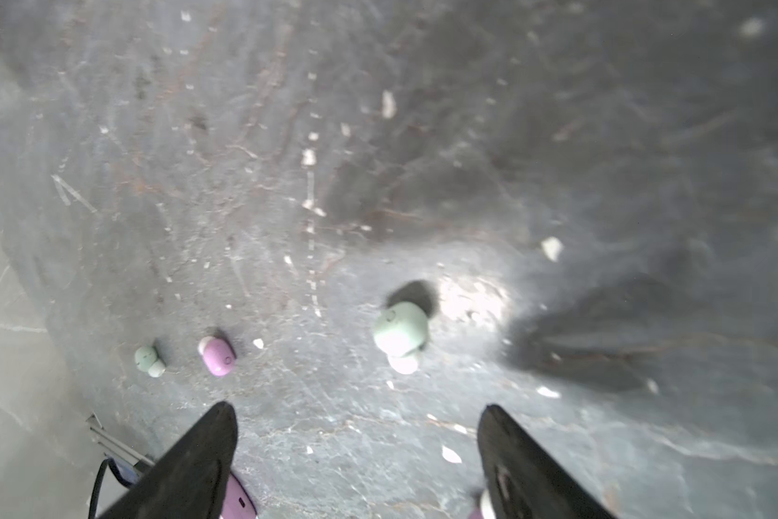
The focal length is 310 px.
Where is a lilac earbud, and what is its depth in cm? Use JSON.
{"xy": [217, 354], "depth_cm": 19.2}
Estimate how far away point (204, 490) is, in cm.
7.3
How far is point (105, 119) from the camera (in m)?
0.19
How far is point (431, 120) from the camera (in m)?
0.09
